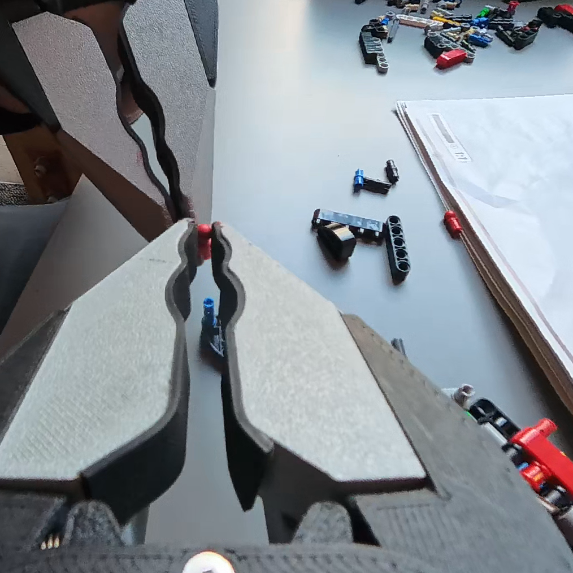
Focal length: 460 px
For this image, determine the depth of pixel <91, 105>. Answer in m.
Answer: Approximately 0.144 m.
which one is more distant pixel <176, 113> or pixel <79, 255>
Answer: Pixel <79, 255> is the farther one.
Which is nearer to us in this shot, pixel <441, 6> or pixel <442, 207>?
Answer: pixel <442, 207>
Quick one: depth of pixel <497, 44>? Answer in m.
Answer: 0.403 m from the camera.
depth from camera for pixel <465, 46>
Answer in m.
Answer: About 0.392 m from the camera.
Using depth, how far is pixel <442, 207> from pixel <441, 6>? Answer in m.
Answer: Just about 0.256 m.
